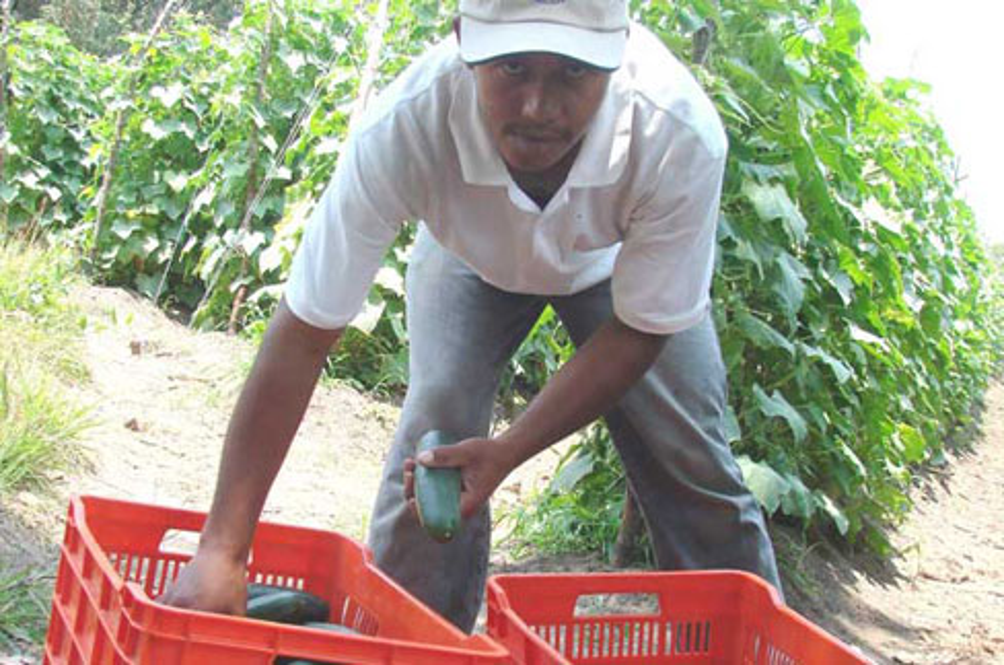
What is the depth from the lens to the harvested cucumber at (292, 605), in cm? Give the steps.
Opposite edges: (247, 604), (329, 611)
True size across the line of sight ~ 12.6 cm
Size in the image = sqrt((329 - 247)**2 + (611 - 604)**2) = 82 px
Focal length ~ 1280 px
Depth = focal length * true size / size in the image = 1280 * 12.6 / 82 = 196.7 cm
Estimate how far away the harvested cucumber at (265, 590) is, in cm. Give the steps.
Opposite edges: (248, 598), (288, 588)
True size across the line of sight ~ 6.4 cm
Size in the image = sqrt((288 - 248)**2 + (598 - 588)**2) = 41 px
Depth = focal length * true size / size in the image = 1280 * 6.4 / 41 = 199.8 cm
